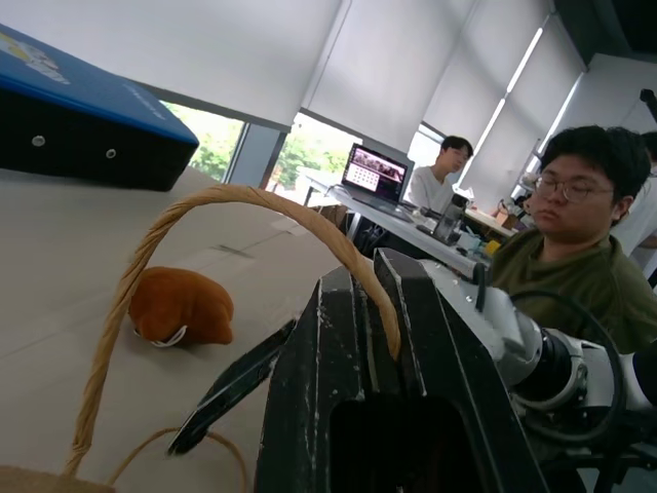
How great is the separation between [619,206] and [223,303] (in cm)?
86.7

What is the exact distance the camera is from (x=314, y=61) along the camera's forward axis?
1699 mm

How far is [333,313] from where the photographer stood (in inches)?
2.68

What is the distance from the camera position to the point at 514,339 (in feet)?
0.880

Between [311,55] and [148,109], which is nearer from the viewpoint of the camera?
[148,109]

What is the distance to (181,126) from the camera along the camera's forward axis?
2.047 ft

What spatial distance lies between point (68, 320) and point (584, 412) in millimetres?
400

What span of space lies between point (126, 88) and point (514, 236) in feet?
2.938

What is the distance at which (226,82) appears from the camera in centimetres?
132.7

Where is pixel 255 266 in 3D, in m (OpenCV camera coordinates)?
(-0.096, 0.024, 0.539)

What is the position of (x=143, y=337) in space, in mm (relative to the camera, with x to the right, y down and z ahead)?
(-140, 68, 306)

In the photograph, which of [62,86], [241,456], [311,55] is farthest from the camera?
[311,55]

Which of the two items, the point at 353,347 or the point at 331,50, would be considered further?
the point at 331,50

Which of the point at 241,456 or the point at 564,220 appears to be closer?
the point at 241,456

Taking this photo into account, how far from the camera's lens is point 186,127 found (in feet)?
2.092

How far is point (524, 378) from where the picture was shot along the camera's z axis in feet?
0.951

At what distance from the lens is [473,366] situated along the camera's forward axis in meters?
0.061

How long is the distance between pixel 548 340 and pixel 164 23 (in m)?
1.138

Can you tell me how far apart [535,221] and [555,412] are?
2.260 ft

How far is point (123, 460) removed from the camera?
226 millimetres

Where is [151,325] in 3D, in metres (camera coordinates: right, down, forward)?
(-0.133, 0.058, 0.304)

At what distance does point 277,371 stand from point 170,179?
636mm

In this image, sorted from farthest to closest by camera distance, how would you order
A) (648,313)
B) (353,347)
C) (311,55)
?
(311,55) → (648,313) → (353,347)
